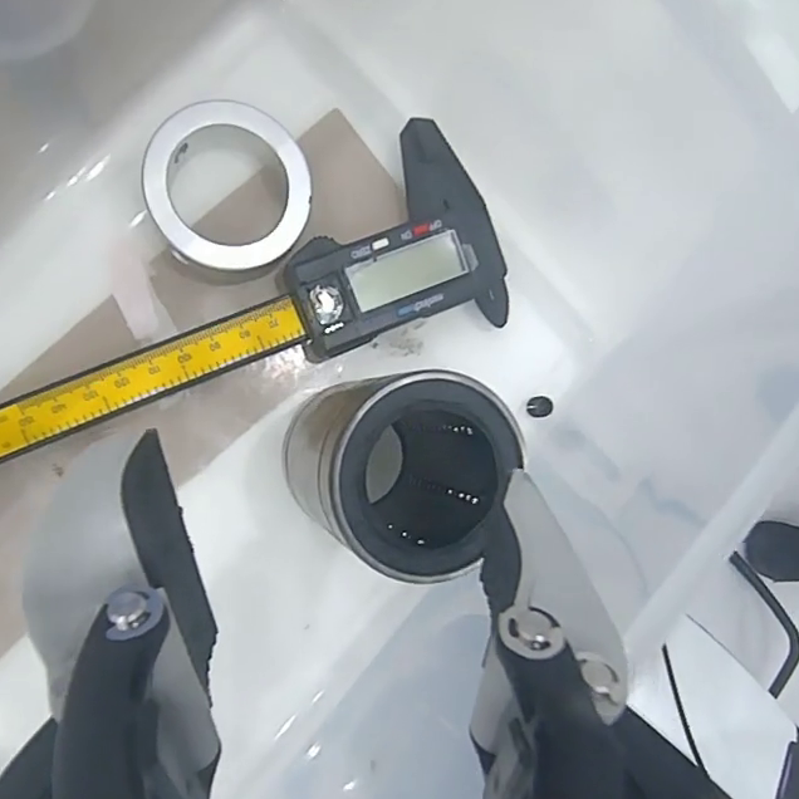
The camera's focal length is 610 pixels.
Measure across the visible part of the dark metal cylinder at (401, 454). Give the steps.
Actual size ≈ 4.7 cm
Edges: (356, 553), (440, 371)
Apparent size = √((440 - 356)² + (553 - 371)²) = 200 px
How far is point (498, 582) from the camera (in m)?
0.110
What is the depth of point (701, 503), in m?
0.147
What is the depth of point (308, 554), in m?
0.211
